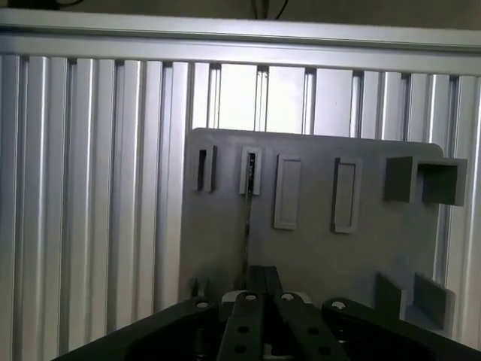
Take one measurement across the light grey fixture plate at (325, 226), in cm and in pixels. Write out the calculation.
True span ≈ 20.8 cm
Edge pixels: (183, 213), (436, 224)
Apparent span = √((436 - 183)² + (224 - 213)²) = 253 px
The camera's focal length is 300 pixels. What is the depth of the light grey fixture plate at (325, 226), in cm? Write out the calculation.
Depth = focal length × true span / apparent span = 300 × 20.8 / 253 = 24.7 cm
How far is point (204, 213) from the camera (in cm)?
24.1
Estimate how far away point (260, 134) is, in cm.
23.9
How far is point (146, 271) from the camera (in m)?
0.248
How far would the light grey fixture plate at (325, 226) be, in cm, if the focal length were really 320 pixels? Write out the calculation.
Depth = focal length × true span / apparent span = 320 × 20.8 / 253 = 26.3 cm
